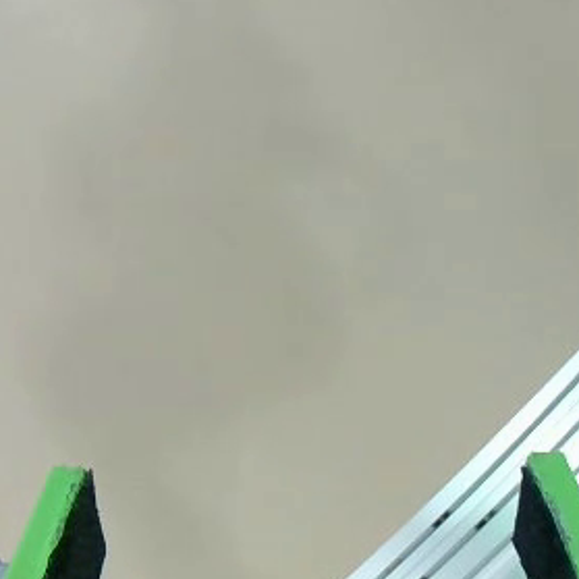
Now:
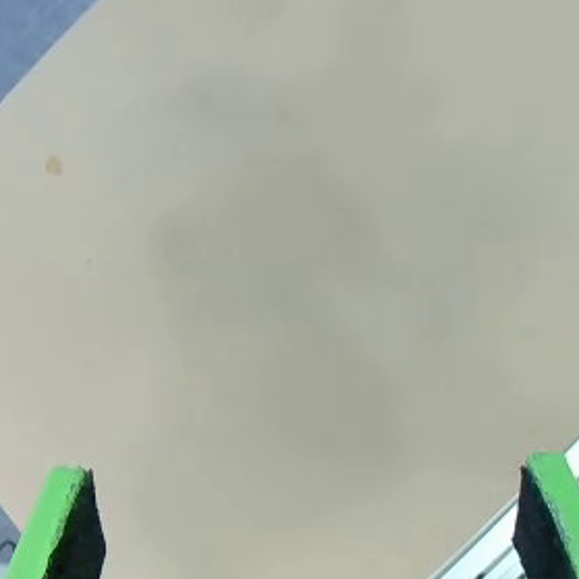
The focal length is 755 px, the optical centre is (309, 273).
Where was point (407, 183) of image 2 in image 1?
[356, 91]
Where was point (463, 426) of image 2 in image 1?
[427, 370]
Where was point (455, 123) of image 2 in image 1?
[411, 20]
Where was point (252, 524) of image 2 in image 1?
[194, 484]
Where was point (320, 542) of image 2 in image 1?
[272, 502]
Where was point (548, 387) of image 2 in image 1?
[523, 324]
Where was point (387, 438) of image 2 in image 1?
[341, 386]
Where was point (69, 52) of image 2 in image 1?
out of view
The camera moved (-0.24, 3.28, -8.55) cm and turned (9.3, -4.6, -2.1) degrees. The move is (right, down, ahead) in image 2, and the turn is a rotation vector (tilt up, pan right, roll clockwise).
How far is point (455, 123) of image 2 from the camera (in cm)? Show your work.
In image 1: (411, 20)
Lens distortion: too large to triangulate
Depth ≈ 61.5 cm
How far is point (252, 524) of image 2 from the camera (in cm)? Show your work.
In image 1: (194, 484)
Lens distortion: too large to triangulate
Depth ≈ 59.9 cm
